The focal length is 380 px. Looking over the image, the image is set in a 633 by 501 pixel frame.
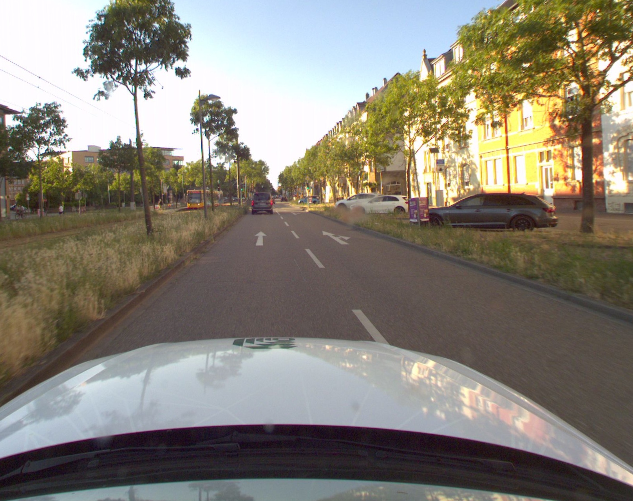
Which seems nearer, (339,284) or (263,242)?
(339,284)

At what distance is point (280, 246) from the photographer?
1171 centimetres

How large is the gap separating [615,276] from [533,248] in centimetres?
303

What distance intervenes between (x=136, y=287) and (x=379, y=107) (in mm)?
21575

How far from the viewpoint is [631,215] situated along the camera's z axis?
1976 cm

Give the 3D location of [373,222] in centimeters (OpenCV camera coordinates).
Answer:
(234, -123, 1697)

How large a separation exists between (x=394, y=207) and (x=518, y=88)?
16.5 m

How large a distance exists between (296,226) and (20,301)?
15557mm

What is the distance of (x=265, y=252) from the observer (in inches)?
403

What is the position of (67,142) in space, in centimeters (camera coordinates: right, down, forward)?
(-1571, -659, 2130)

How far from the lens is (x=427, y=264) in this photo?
344 inches

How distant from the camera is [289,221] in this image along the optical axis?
76.2 ft

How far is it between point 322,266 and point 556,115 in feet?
27.0

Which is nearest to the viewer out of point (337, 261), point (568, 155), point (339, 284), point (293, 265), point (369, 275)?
point (339, 284)

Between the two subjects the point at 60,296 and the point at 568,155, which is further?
the point at 568,155

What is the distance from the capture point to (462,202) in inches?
638

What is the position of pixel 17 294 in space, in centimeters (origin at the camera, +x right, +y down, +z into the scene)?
(-361, 56, 422)

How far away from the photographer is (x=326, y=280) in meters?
6.98

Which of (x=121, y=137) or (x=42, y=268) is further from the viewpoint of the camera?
(x=121, y=137)

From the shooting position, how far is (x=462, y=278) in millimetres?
7420

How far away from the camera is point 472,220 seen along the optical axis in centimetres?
1474

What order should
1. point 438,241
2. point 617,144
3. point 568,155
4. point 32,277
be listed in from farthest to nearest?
point 568,155, point 617,144, point 438,241, point 32,277

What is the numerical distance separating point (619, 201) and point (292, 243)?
58.6ft
